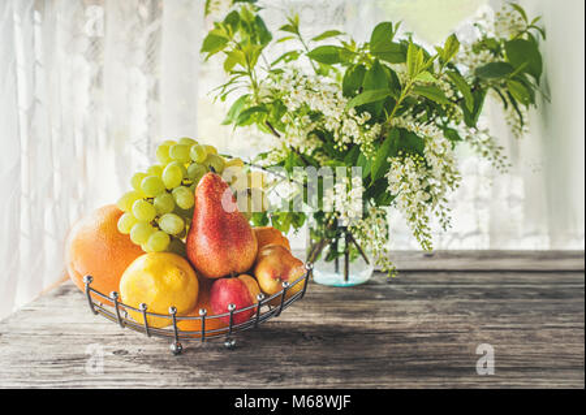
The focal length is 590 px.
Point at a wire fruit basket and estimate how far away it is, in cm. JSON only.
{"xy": [201, 336], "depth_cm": 62.5}
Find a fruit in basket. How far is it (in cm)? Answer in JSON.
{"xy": [219, 232], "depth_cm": 63.8}
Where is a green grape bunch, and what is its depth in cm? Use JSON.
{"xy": [168, 194], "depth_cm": 67.8}
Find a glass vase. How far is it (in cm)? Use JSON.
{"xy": [340, 260], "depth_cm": 90.7}
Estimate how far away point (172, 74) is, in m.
1.052
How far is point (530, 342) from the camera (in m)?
0.700
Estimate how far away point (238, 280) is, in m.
0.637
